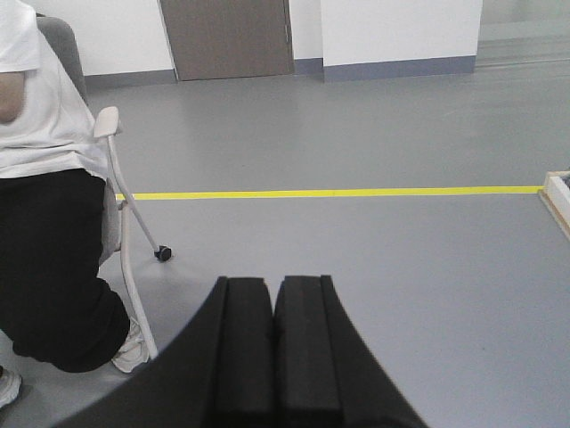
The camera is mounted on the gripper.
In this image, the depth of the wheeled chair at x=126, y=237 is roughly 3.7 ft.
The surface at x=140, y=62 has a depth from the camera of 11.3 ft.
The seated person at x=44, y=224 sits 2.9 ft from the camera.
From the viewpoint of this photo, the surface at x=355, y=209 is 5.6 ft away.
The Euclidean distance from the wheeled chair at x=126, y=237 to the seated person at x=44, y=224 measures 0.8 ft.
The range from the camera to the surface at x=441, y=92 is 8.6 ft.
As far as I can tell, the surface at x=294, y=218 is 5.6 ft from the camera.
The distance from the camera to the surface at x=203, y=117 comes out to 9.0 ft.
